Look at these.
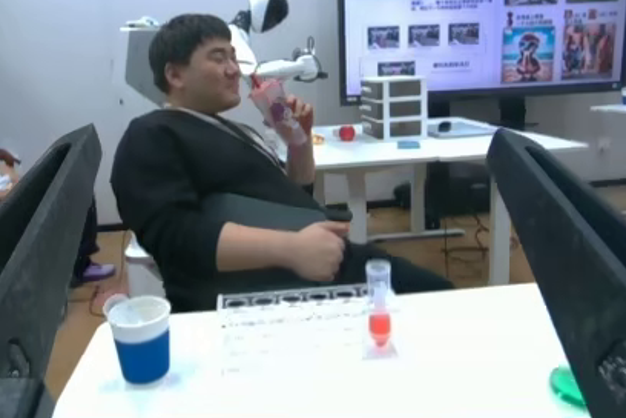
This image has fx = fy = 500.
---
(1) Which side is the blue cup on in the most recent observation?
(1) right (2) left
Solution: (2)
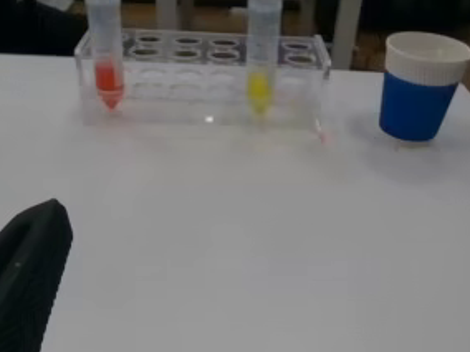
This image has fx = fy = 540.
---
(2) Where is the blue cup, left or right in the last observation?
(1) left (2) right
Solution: (2)
